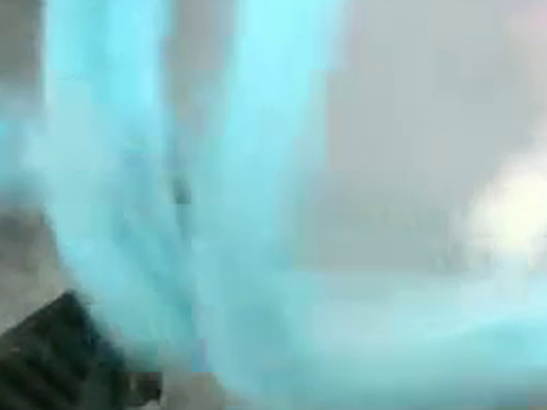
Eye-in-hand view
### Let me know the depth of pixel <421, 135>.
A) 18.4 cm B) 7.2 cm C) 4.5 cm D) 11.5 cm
A

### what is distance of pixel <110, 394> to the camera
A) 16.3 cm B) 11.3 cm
B

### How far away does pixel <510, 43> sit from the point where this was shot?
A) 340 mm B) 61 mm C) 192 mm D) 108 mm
C

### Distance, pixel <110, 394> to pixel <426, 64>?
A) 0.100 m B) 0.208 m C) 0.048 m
A

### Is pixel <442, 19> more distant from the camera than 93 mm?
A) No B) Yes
B

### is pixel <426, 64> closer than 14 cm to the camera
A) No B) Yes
A

